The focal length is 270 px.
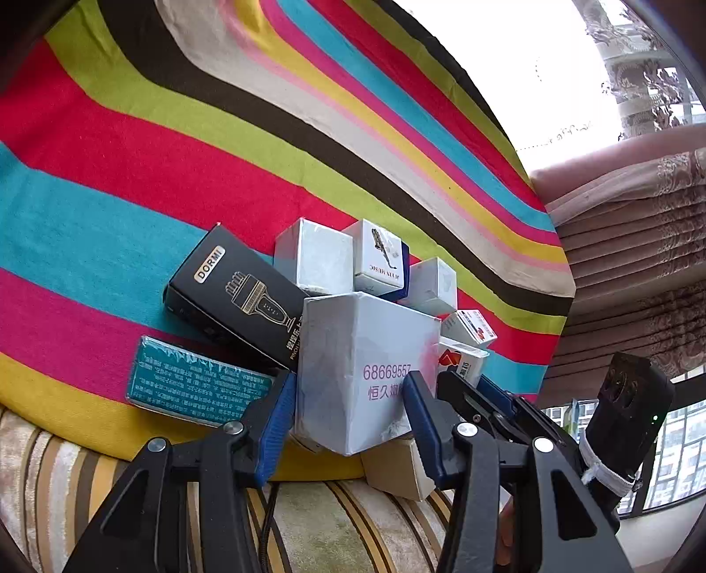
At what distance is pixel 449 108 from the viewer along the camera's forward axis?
1.276 ft

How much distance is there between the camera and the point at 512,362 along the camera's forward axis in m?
0.441

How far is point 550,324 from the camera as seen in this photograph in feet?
1.501

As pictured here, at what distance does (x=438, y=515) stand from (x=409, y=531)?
4.0 centimetres

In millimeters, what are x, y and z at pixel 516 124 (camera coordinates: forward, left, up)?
(418, -374, 401)

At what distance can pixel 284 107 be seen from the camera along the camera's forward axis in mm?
202

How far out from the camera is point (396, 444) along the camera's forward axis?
0.154 m

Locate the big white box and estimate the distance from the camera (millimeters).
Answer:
(362,370), 101 millimeters

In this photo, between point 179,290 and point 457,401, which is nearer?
point 179,290

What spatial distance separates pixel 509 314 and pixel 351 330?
0.480 meters

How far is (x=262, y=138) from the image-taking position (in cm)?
18.0

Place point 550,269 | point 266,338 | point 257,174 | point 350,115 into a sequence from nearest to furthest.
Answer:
point 266,338 < point 257,174 < point 350,115 < point 550,269

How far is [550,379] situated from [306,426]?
1.129m

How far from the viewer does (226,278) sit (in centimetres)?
10.8

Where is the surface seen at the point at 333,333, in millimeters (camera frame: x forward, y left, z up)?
(105, 6, -11)

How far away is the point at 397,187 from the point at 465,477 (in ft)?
0.975

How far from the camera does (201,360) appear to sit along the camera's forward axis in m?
0.104

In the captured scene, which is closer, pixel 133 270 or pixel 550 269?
pixel 133 270
